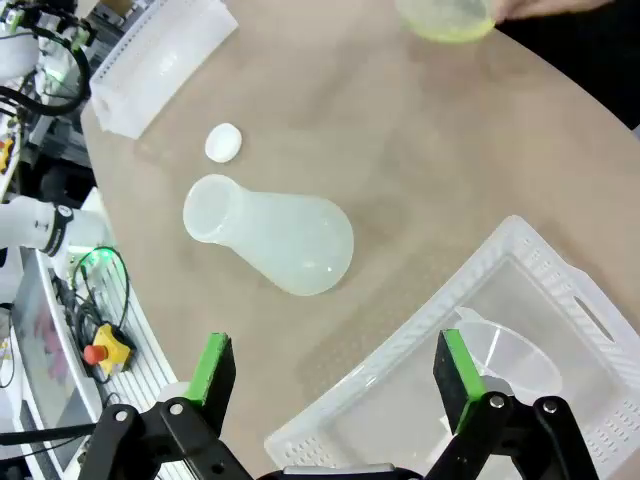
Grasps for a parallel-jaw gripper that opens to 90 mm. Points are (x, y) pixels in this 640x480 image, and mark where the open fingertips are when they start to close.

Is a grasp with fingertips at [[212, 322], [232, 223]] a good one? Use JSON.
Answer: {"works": false, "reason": "finger_hits_object"}

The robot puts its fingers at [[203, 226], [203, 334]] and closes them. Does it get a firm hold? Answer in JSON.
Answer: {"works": false, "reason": "finger_hits_object"}

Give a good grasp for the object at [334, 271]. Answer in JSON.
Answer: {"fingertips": [[232, 267], [268, 180]]}

